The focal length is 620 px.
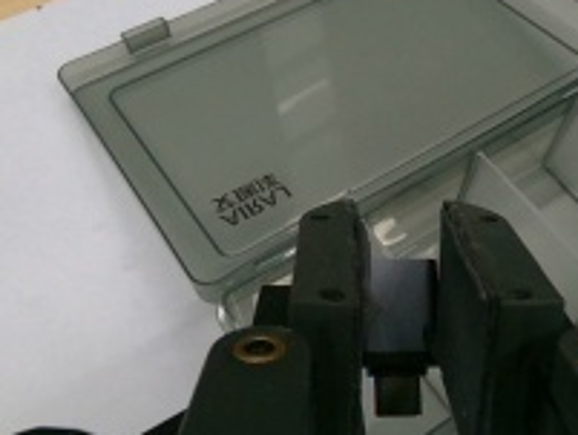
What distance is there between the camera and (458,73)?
10.84 inches

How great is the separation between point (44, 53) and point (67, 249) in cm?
10.2

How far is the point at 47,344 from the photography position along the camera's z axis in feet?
0.709

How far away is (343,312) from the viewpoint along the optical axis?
0.256ft

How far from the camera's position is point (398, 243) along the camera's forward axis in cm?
23.1

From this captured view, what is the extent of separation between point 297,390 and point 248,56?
0.236m

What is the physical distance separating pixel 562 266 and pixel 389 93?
11.4 cm

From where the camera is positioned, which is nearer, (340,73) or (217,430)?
(217,430)

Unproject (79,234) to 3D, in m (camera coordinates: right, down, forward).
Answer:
(-0.077, 0.007, 0.239)

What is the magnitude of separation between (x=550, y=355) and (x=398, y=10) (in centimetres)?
25.2

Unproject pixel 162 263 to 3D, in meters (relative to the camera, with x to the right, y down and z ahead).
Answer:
(-0.045, 0.017, 0.232)

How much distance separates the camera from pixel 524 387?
0.248ft

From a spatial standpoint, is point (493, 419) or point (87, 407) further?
point (87, 407)

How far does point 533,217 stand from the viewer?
192mm

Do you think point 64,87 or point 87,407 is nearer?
point 87,407

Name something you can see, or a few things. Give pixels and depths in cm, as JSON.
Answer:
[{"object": "small black block", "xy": [401, 329], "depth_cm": 9.4}]

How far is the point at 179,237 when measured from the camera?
0.222 meters

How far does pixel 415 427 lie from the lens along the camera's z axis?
0.641 ft
